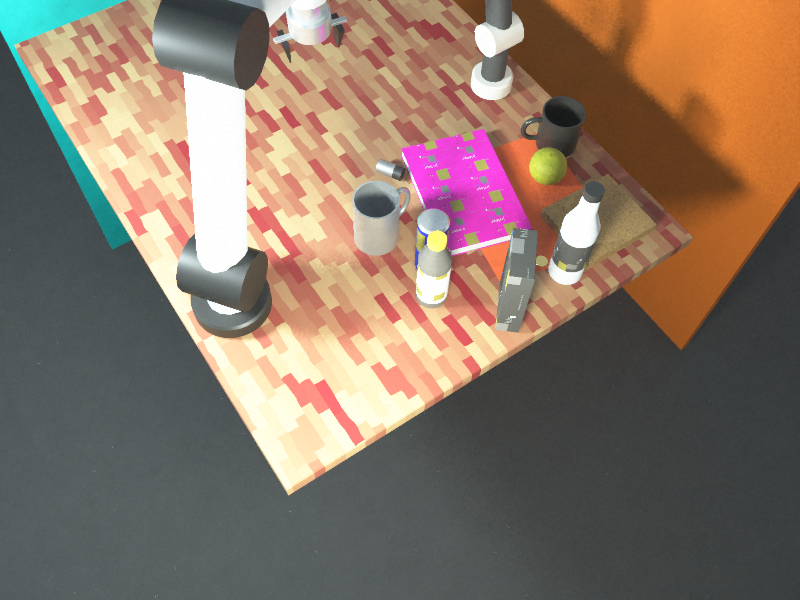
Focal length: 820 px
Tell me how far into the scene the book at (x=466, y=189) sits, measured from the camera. about 1.51 metres
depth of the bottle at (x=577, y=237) about 1.31 metres
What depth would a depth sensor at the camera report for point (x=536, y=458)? about 2.06 metres
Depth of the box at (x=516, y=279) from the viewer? about 1.24 metres
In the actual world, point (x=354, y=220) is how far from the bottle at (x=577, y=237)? about 0.37 metres
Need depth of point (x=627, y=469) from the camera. about 2.05 metres
